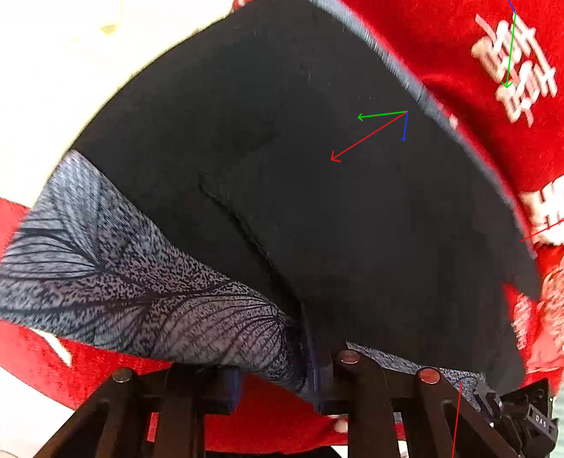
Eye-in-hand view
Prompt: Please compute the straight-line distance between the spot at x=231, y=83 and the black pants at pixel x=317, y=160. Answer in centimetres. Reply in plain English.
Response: Straight-line distance, the spot at x=231, y=83 to the black pants at pixel x=317, y=160: 7.5 centimetres.

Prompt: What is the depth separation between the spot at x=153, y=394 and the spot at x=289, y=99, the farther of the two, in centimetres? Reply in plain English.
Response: Relative to the spot at x=153, y=394, the spot at x=289, y=99 is further back by 10.2 centimetres.

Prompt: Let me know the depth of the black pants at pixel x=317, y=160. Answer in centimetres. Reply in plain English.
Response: By my estimate, the black pants at pixel x=317, y=160 are 16.6 centimetres from the camera.

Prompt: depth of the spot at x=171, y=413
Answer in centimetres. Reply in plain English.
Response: Looking through the camera, the spot at x=171, y=413 is about 5.3 centimetres away.

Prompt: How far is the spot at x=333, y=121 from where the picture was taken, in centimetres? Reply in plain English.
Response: The spot at x=333, y=121 lies at roughly 17.8 centimetres from the camera.

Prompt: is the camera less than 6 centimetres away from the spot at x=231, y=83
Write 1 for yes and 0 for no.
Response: 0

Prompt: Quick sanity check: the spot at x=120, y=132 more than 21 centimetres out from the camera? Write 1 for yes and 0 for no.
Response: 0

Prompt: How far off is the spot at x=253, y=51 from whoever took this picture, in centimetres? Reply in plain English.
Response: The spot at x=253, y=51 appears at a camera distance of 15.9 centimetres.

